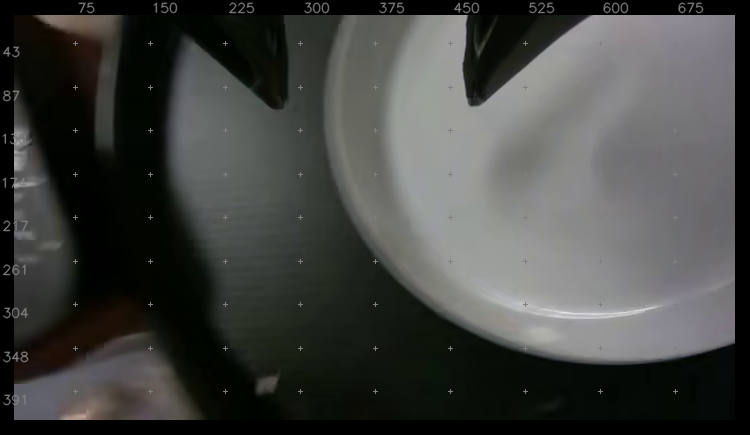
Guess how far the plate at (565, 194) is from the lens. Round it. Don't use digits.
Six inches.
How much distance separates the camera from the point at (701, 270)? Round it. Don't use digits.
Five inches.
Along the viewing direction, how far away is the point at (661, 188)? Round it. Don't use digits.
Five inches.
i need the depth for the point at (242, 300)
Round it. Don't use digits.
Seven inches.
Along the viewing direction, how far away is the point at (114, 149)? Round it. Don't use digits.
Seven inches.
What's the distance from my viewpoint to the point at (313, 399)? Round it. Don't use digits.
Six inches.
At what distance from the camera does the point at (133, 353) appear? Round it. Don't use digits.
Six inches.
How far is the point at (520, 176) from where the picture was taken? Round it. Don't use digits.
Six inches.
